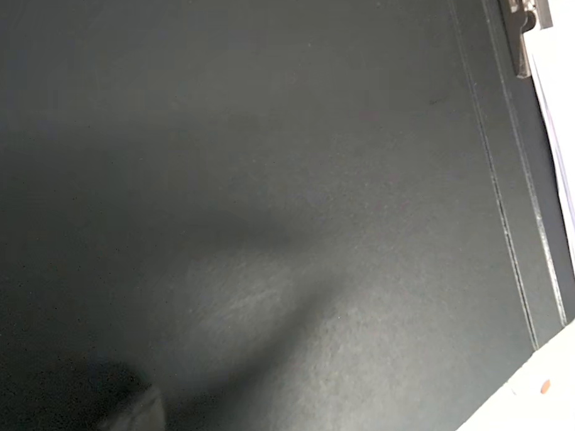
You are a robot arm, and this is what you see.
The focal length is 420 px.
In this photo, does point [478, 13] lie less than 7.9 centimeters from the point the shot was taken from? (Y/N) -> N
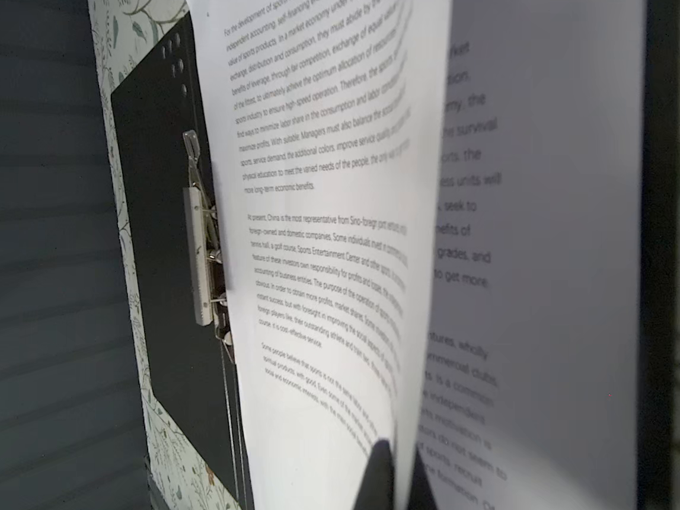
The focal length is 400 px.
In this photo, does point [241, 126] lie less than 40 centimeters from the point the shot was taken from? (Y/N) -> Y
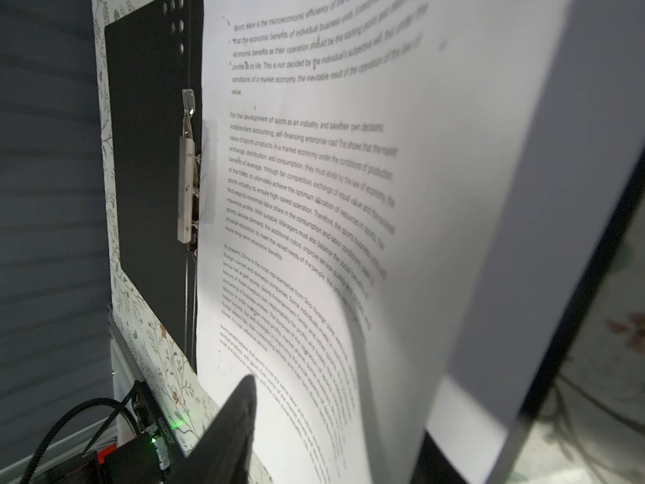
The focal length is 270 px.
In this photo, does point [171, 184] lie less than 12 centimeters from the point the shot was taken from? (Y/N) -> N
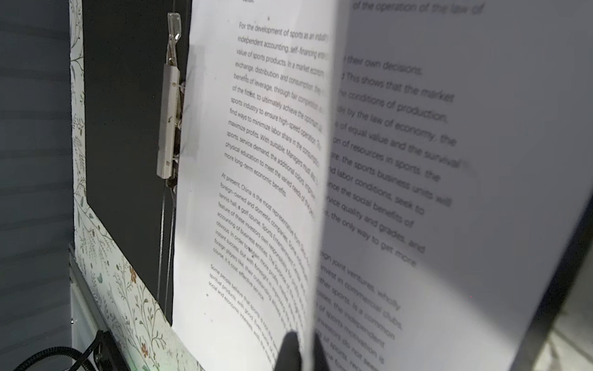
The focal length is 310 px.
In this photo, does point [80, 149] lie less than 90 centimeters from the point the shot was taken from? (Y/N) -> Y
